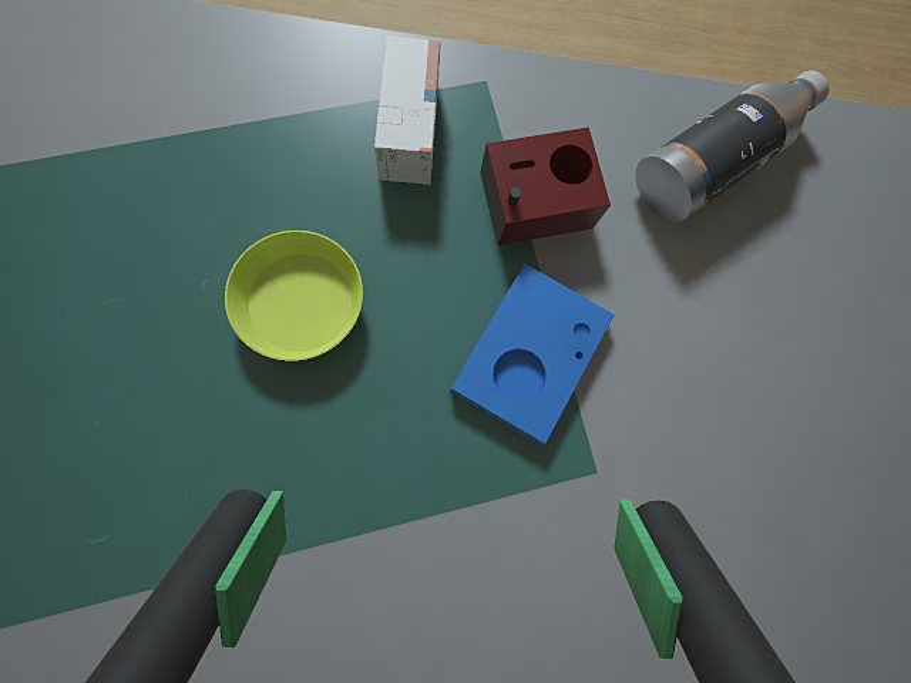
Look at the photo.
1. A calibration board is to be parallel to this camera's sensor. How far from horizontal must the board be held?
12°.
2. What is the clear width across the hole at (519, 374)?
4.0 centimeters.
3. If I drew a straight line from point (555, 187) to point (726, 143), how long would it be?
13.5 centimeters.
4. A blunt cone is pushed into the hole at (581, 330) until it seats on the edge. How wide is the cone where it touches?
1.3 centimeters.
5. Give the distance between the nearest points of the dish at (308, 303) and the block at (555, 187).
11.4 centimeters.
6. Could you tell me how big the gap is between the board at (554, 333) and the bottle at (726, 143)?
9.6 centimeters.
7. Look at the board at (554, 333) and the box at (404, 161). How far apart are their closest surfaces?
10.4 centimeters.
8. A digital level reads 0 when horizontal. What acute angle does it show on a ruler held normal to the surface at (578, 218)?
0°.
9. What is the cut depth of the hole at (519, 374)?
1.0 centimeters.
